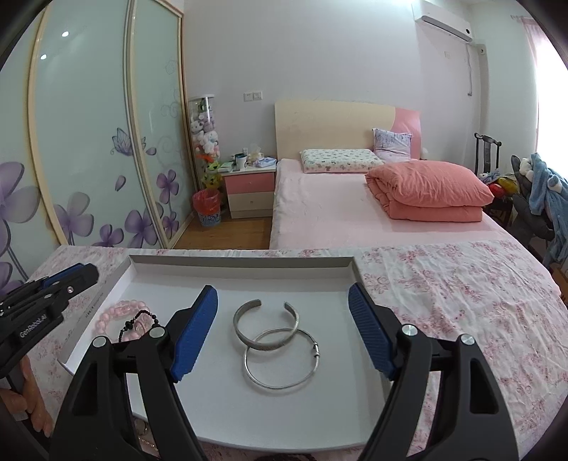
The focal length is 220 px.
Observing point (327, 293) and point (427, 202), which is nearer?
point (327, 293)

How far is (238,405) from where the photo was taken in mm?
139

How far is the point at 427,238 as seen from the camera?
0.851 m

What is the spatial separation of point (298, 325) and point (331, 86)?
7.025 ft

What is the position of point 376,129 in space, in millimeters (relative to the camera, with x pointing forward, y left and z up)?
(1753, -866, 933)

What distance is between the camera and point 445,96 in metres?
1.615

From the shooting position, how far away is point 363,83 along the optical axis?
5.494 feet

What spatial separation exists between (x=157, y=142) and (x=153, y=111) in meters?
0.266

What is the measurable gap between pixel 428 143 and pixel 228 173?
2.157 metres

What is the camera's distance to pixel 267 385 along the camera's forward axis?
15.4 centimetres

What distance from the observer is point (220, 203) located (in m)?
1.963

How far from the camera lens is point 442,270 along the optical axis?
0.262 m

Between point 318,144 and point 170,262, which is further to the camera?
point 318,144

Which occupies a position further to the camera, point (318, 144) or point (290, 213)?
point (318, 144)

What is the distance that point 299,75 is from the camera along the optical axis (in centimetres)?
167.2

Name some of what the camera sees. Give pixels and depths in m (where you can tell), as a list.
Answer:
- folded orange blanket (430, 192): 0.878 m
- closet doors (96, 142)
- big bed (355, 209): 1.111 m
- small pink night table (250, 193): 1.891 m

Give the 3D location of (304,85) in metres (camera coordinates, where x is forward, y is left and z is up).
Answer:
(1.722, -0.198, 1.349)

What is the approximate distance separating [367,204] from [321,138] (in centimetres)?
102.7
